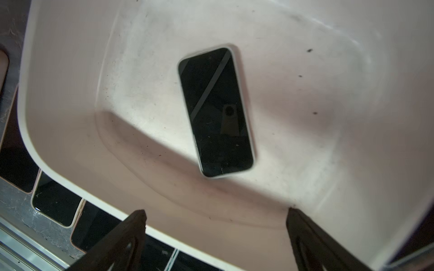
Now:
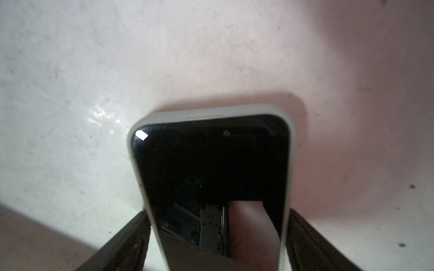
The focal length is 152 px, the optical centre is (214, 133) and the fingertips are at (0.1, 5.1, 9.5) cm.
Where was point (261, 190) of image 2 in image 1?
[228, 86]
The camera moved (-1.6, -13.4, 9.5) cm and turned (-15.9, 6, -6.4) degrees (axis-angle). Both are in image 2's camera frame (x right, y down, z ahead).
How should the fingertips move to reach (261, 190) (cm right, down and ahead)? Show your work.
In image 1: (228, 86)
Lens distortion: small
With the camera's turn undone = (228, 86) rotated by (15.9, -6, 6.4) degrees = (221, 36)
Shift in y = 36 - 190 = -154 px
Pixels from centre = 36 - 133 = -97 px
Depth = (focal length × move down - pixels from centre × move ahead) / shift = (152 × (-13.4) - (-97) × 9.5) / (-154) = (-2036.8 - (-921.5)) / (-154) = -1115.3 / (-154) = 7.2 cm
Right of the camera ≈ 2.3 cm
Down from the camera ≈ 2.5 cm
Offset = (right, down, depth) - fingertips = (2.3, 2.5, 7.2) - (0.1, 5.1, 9.5) = (2.2, -2.6, -2.3) cm
Between the fingers? no
